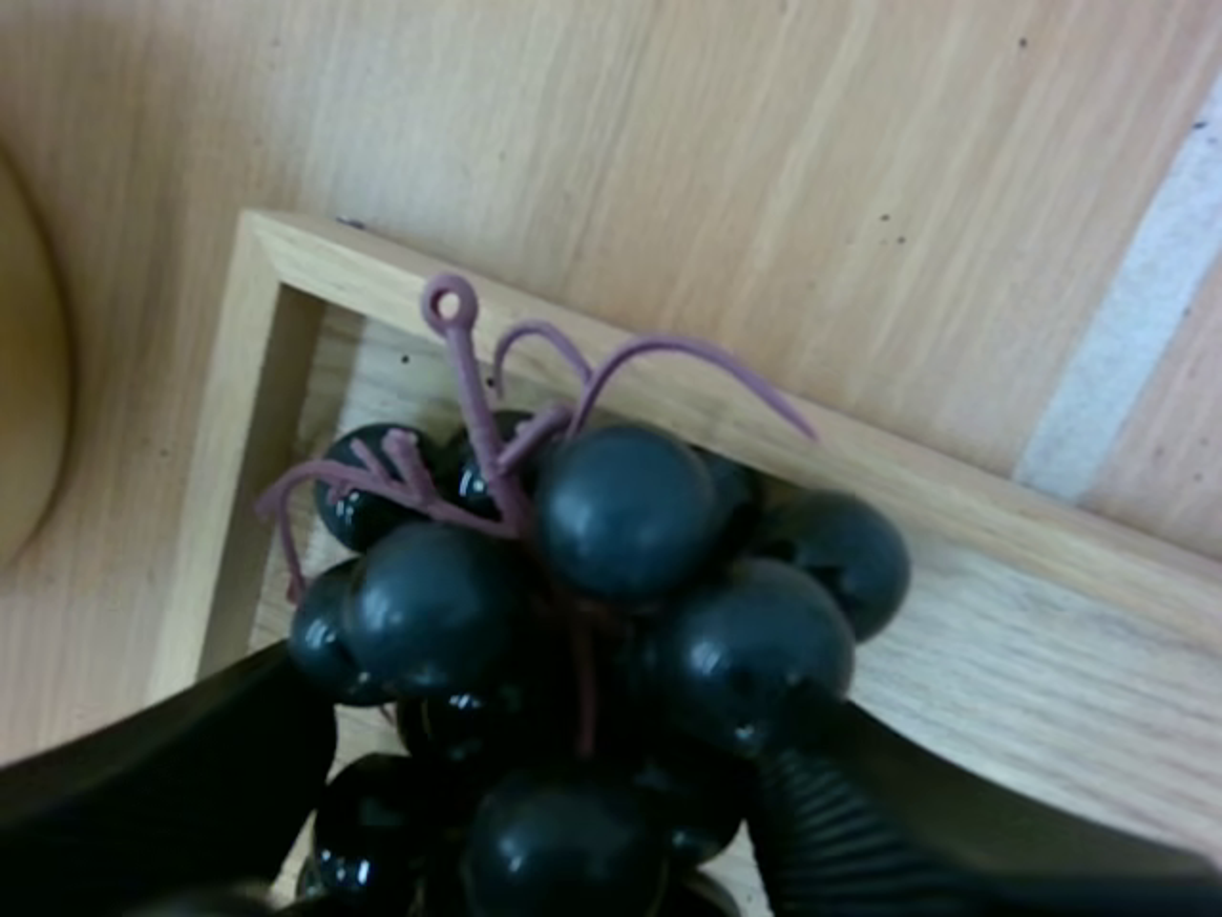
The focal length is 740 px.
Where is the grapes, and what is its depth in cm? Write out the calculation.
Pixel: (621, 514)
Edges: (580, 594), (673, 438)
Span in pixels = sqrt((673 - 580)**2 + (594 - 438)**2) = 182 px
True span ~ 1.9 cm
Depth = focal length * true span / span in pixels = 740 * 1.9 / 182 = 7.7 cm
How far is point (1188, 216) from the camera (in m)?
0.106
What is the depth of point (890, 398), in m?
0.119
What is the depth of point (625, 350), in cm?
9.9
